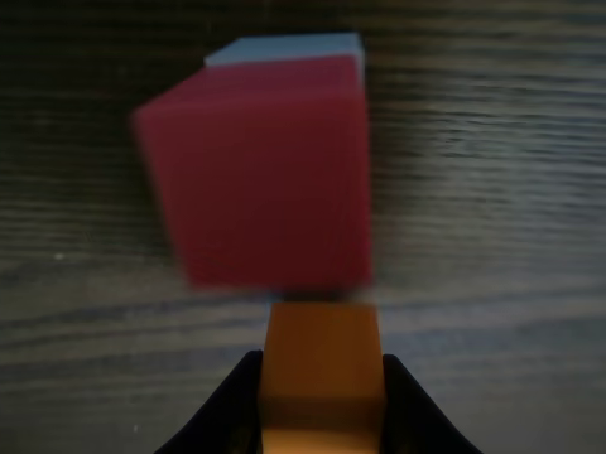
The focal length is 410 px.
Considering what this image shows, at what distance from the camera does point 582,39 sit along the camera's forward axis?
83 millimetres

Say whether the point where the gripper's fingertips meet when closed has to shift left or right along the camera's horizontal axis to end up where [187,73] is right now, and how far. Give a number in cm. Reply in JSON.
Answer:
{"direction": "left", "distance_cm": 2.9}

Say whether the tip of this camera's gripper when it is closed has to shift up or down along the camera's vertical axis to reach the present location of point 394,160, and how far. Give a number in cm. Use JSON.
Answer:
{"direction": "up", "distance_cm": 5.2}

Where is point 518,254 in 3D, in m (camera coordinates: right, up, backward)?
(0.059, -0.007, -0.110)

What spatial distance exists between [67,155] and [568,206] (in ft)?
0.423

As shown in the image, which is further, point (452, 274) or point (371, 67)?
point (452, 274)

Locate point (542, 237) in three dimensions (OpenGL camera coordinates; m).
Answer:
(0.064, -0.003, -0.107)

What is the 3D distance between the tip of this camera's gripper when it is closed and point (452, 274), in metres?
0.049

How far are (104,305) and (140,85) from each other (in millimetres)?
72

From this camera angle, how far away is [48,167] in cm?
10.7

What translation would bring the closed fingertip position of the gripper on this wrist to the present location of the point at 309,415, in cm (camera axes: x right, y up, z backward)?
(-0.2, 0.0, 1.9)

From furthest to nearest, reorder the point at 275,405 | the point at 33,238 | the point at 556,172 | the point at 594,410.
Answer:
the point at 594,410
the point at 33,238
the point at 556,172
the point at 275,405

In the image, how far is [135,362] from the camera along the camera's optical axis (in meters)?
0.143

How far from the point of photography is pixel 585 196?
10.1 cm

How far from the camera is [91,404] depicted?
15.7 centimetres

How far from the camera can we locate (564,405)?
13.9cm

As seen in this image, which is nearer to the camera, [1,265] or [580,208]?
[580,208]

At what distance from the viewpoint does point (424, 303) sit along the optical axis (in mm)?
121

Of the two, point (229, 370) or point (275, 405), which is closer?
point (275, 405)

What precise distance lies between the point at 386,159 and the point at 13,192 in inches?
3.92

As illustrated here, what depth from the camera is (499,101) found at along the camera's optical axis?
0.091m

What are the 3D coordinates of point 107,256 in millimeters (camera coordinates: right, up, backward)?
(-57, -9, -121)

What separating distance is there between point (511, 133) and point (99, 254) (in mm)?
115

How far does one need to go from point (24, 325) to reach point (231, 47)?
11.6cm

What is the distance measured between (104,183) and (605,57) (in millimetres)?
122

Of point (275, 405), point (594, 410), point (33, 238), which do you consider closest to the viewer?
point (275, 405)

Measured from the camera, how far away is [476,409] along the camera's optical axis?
14.4 cm
